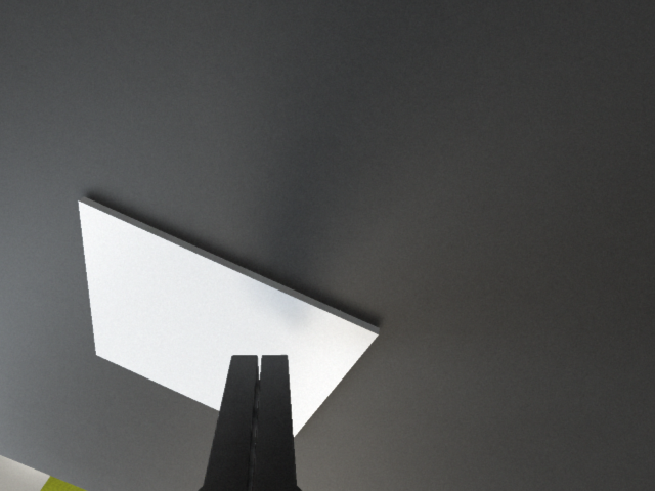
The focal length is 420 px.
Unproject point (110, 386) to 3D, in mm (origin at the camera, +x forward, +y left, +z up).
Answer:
(221, 119, -77)

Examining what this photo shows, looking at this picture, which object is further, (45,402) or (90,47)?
(45,402)

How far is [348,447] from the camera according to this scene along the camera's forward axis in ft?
0.628

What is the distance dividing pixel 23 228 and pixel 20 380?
16.7cm

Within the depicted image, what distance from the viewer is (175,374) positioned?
0.606 feet

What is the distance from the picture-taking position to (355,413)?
6.70 inches

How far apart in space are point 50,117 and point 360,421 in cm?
15.4

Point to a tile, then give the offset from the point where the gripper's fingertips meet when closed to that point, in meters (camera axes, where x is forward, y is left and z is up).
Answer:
(206, 315), offset (0.007, 0.021, 0.017)

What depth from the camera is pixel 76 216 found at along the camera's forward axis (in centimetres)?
13.4

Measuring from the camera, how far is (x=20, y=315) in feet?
0.636

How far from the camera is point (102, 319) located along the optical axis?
16.9 cm

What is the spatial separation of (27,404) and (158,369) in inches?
7.12

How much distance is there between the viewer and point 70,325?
187mm

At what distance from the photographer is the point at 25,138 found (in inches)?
4.59

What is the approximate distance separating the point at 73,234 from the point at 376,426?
0.137 m

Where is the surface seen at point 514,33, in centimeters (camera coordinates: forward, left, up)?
(7.4, -3.1, 3.6)

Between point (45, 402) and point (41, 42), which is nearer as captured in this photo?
point (41, 42)
